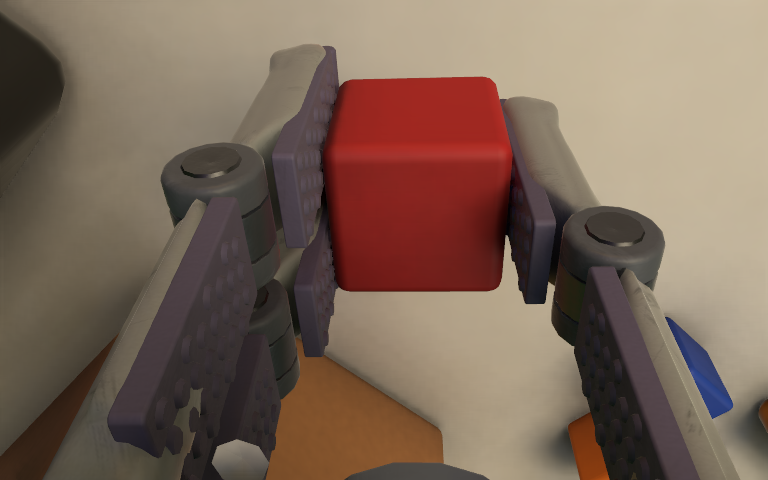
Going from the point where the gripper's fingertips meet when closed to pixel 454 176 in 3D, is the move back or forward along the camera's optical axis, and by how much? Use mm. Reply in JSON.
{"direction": "back", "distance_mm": 19}

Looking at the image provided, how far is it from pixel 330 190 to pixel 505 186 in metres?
0.032

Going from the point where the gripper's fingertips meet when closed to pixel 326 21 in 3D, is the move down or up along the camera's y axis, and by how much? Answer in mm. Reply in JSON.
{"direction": "up", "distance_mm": 55}

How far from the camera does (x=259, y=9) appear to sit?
0.197 metres

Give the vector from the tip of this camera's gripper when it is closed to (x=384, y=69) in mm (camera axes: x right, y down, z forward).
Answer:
(-7, -42, 75)

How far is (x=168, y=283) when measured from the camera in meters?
0.073

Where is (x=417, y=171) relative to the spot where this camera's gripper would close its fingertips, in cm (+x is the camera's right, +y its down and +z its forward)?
(-0.1, 0.1, -1.9)

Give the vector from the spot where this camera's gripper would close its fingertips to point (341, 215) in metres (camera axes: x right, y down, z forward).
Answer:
(-0.015, 0.008, -0.013)

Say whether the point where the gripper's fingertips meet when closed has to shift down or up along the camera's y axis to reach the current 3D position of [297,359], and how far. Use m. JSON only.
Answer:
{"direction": "down", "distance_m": 0.035}

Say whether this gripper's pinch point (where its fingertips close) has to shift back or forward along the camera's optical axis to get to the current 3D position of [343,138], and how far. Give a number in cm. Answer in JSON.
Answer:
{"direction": "back", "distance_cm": 1.7}

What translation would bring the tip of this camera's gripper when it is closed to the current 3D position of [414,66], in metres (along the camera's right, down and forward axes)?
(0.003, -0.043, 0.074)

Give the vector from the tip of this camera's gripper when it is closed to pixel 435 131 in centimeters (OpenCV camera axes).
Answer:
(0.2, -0.7, -1.7)

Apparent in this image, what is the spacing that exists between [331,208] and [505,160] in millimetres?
33

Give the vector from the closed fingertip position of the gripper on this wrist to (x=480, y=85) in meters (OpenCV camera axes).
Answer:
(0.013, -0.019, -0.001)

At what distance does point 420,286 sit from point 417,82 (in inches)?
1.67

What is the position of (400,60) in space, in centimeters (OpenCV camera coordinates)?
(0.5, -5.7, 20.5)

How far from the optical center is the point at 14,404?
0.314 m

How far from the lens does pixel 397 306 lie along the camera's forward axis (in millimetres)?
268

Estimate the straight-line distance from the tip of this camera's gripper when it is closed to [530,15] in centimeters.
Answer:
9.3

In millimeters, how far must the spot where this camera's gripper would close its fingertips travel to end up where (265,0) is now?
98
